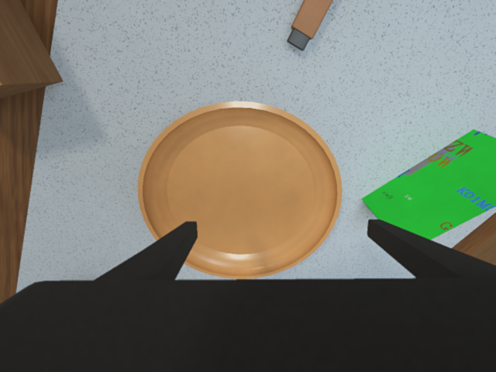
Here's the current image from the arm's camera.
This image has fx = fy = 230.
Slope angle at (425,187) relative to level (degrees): 79 deg
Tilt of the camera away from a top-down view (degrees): 27 deg
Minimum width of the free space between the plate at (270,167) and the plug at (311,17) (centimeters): 4.4 centimetres
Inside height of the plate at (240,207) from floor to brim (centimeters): 1.5 centimetres
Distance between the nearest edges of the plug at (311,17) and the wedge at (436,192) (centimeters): 14.5 centimetres
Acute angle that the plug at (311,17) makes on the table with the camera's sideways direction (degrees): 64 deg
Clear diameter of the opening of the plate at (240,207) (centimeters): 17.6 centimetres
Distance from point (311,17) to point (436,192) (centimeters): 16.6 centimetres
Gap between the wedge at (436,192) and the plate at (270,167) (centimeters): 3.1 centimetres
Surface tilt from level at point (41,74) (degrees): 90 deg
